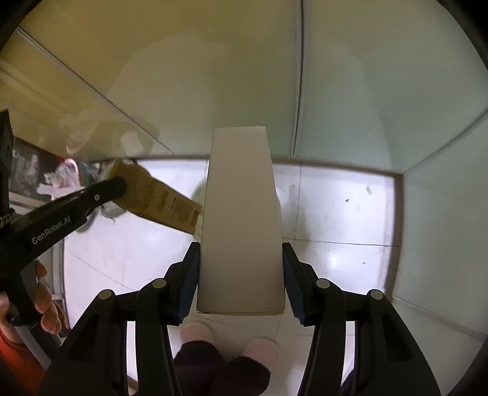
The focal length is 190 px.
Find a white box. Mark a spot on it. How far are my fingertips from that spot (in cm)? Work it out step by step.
Where the fingertips would meet: at (240, 252), depth: about 12.9 cm
White box: at (241, 219), depth: about 11.6 cm
Ahead = object depth - fingertip depth = 11.6 - 12.9 = -1.3 cm
Right of the fingertips: about 0.1 cm
Down from the fingertips: about -2.5 cm
Total distance = sqrt(ahead^2 + right^2 + down^2) = sqrt((-1.3)^2 + 0.1^2 + (-2.5)^2) = 2.8 cm
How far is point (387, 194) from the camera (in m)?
0.432
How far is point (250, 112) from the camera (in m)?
0.244
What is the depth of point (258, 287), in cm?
9.4
